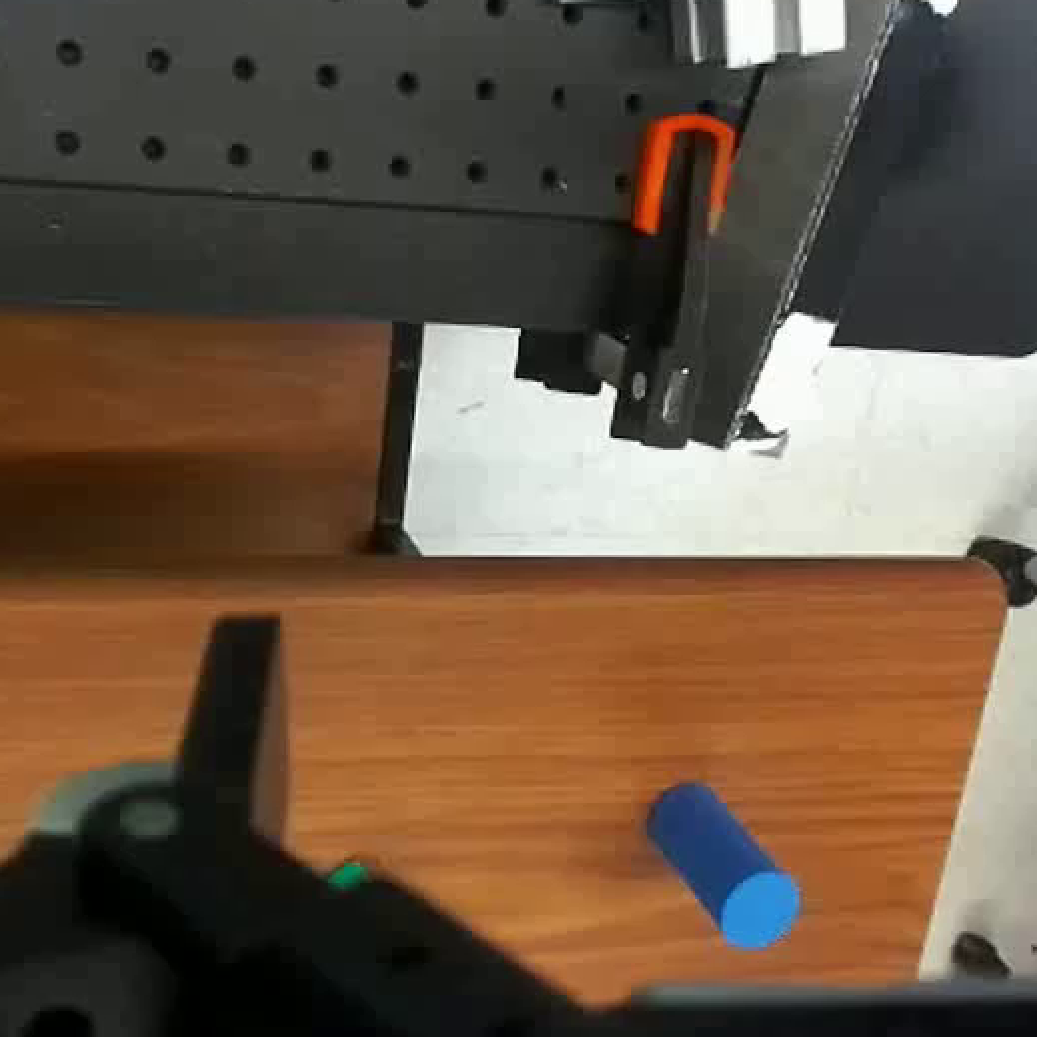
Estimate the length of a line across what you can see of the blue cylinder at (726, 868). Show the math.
True size ≈ 6.9 cm
Endpoints: (665, 789), (782, 939)
Size in pixels = √((782 − 665)² + (939 − 789)²) = 190 px
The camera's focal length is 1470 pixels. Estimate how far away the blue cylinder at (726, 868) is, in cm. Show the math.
Distance from the camera = focal length × true size / size in pixels = 1470 × 6.9 / 190 = 53.4 cm
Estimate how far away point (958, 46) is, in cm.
50.6
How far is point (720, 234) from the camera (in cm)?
49.4
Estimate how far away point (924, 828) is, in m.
0.593
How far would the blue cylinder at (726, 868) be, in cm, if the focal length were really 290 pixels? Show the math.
Distance from the camera = focal length × true size / size in pixels = 290 × 6.9 / 190 = 10.5 cm
